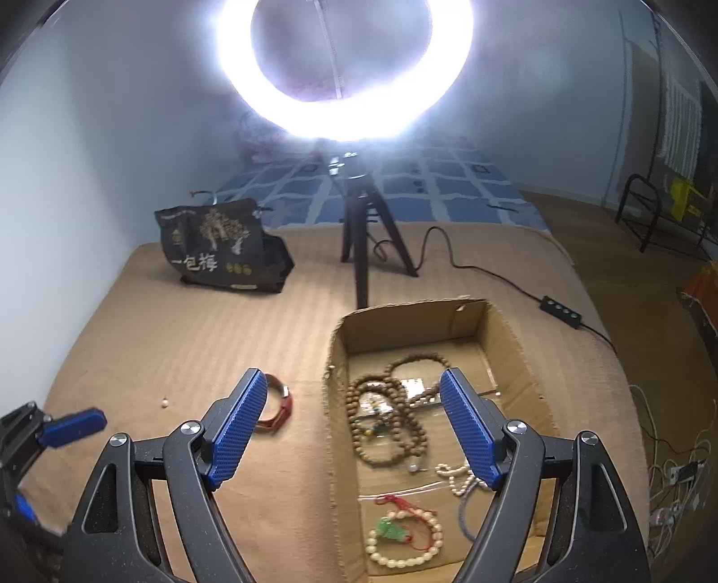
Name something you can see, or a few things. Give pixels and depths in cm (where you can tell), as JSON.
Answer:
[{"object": "box", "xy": [334, 430], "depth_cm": 20.0}, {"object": "black tripod", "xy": [359, 232], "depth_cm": 31.8}, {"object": "white bead string", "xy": [455, 477]}, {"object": "green pendant", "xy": [401, 535]}]

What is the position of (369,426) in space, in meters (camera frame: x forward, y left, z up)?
(0.240, -0.015, -0.121)

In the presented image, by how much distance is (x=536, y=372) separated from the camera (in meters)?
0.26

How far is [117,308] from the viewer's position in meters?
0.42

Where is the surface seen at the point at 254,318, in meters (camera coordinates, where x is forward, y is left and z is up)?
(0.372, 0.140, -0.029)

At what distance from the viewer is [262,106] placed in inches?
9.41

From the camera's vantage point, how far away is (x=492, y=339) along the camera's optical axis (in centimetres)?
26.7

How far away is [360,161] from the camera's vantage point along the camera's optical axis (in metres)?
0.28

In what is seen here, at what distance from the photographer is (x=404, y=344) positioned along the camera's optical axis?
30.6cm

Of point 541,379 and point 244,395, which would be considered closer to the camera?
point 244,395

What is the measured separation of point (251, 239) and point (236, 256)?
4.4 centimetres

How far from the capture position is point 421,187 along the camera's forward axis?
2.225ft

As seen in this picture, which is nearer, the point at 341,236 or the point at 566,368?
the point at 566,368

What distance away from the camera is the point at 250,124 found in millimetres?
874

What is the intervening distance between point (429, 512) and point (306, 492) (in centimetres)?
11.2

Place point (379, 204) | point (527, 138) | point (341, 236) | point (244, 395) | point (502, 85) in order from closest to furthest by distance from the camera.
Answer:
point (244, 395), point (379, 204), point (341, 236), point (502, 85), point (527, 138)

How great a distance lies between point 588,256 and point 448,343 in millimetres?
1165

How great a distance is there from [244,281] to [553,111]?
1.78 metres
